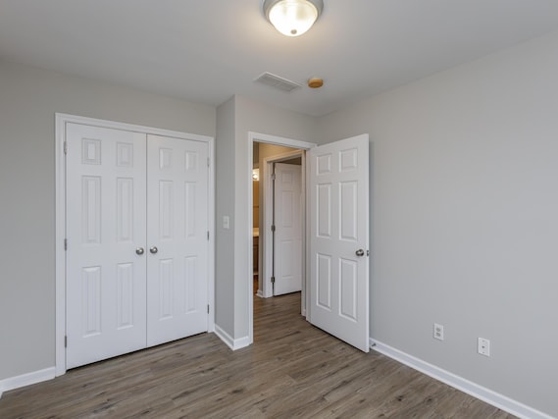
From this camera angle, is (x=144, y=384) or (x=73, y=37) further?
(x=144, y=384)

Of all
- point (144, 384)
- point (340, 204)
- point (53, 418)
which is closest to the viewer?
point (53, 418)

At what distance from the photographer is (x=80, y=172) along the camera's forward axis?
2.45 metres

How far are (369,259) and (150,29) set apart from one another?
2.49 meters

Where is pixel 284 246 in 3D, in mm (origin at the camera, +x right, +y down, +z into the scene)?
(93, 563, 4476)

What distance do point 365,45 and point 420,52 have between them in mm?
411

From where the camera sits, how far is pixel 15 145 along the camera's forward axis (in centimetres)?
219

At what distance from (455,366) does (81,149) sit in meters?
3.40

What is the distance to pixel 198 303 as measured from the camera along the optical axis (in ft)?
10.1

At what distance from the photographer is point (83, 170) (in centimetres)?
246

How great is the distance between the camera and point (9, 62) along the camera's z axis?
2185 millimetres

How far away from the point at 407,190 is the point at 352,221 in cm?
56

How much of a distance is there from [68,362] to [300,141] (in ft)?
9.57

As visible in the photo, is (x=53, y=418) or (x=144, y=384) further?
(x=144, y=384)

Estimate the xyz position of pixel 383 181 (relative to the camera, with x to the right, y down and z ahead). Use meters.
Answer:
(0.98, -0.27, 2.75)

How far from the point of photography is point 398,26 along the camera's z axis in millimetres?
1747

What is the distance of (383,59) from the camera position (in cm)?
214

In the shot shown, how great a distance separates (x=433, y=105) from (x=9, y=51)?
3122 mm

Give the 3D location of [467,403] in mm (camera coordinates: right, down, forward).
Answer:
(1287, 1325, 2002)

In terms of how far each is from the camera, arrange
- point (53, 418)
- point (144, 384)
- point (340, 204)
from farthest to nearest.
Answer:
point (340, 204) > point (144, 384) > point (53, 418)

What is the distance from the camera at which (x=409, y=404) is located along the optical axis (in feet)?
6.55

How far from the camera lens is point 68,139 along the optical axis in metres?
2.39

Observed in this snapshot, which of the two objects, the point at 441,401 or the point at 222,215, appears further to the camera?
the point at 222,215
